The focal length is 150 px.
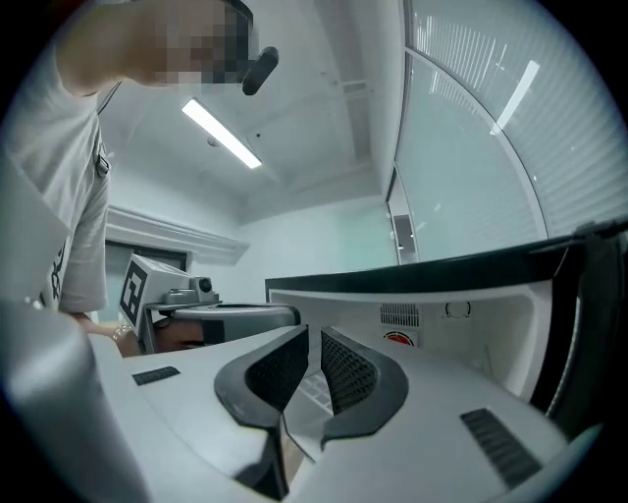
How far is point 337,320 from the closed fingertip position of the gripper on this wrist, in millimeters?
326

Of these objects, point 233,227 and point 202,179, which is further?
point 233,227

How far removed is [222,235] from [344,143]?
8.753 ft

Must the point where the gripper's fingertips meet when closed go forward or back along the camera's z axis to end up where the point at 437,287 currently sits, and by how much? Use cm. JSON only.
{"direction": "back", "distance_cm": 2.1}

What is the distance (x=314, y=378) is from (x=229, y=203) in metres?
3.499

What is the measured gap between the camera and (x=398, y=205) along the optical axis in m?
2.005

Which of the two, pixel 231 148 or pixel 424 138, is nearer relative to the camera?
pixel 424 138

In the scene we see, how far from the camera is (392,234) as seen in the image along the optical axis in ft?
6.678

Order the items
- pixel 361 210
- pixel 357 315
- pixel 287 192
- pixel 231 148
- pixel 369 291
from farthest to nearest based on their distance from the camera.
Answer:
pixel 287 192 → pixel 361 210 → pixel 231 148 → pixel 357 315 → pixel 369 291

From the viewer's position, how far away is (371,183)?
227.7 centimetres

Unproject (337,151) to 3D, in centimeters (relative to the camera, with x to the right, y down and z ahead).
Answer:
(39.9, -179.7, 235.2)

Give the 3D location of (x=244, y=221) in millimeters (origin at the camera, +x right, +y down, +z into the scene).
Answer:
(-1576, -688, 3127)

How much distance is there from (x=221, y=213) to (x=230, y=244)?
66.5cm

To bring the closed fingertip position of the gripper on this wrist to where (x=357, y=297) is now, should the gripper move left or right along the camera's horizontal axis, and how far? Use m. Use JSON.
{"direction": "right", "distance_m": 0.049}

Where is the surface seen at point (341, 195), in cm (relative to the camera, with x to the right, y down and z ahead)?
(46.3, -97.3, 241.5)

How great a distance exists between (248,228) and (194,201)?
1201 mm

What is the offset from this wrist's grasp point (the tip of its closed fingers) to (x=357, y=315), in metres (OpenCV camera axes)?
(0.117, 0.111, 0.250)

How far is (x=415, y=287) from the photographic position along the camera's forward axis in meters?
0.098

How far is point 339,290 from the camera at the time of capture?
0.522 feet

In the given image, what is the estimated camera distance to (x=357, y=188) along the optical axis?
2344mm

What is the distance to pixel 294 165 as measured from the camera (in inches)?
103.26

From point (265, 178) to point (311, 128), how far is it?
1.388 m

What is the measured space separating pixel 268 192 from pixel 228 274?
6.438 ft

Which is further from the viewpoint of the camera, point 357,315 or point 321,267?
point 321,267

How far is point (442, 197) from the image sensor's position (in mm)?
670

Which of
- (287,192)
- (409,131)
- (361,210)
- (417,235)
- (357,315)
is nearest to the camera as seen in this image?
(357,315)

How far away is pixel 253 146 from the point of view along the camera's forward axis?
206.7 cm
